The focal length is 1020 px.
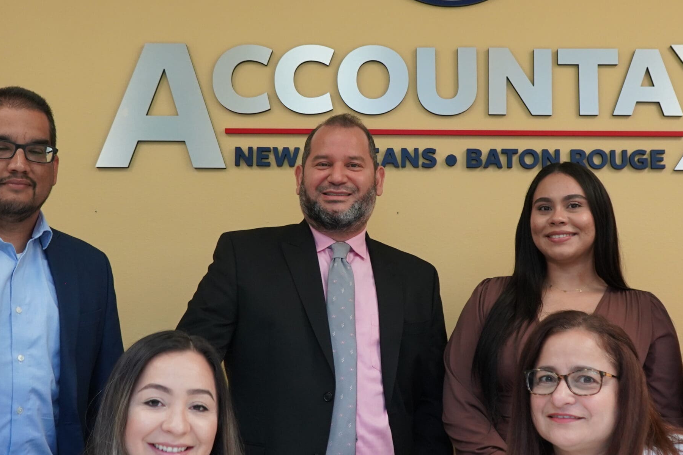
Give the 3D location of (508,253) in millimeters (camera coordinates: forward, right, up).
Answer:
(3367, 553, -87)

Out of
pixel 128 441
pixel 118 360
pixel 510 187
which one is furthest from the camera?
pixel 510 187

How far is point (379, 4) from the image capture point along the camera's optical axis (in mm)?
3469

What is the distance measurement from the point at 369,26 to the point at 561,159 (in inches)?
31.0

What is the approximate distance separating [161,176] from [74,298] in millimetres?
986

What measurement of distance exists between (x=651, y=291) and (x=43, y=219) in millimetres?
1967

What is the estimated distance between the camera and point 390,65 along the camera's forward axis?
3.41 metres

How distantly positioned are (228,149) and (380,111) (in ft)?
1.72

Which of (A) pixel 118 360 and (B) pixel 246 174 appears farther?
(B) pixel 246 174

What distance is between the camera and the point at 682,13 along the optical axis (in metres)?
3.44

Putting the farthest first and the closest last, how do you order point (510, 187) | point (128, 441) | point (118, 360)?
point (510, 187) > point (118, 360) > point (128, 441)

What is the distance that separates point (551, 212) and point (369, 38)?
1102 mm

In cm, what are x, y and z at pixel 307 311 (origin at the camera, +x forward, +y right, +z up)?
(264, -9, -22)

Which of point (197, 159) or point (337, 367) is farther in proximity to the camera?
point (197, 159)

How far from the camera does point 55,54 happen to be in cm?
350

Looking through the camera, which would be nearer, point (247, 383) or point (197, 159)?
point (247, 383)

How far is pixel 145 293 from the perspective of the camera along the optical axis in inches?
133

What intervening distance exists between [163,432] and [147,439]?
1.3 inches

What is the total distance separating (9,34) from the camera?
352 centimetres

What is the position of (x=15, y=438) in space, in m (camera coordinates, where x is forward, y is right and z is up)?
(2.33, -0.73, -0.48)

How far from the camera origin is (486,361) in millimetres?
2626

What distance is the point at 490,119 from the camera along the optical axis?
3.40 metres

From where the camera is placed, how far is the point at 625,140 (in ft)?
11.1
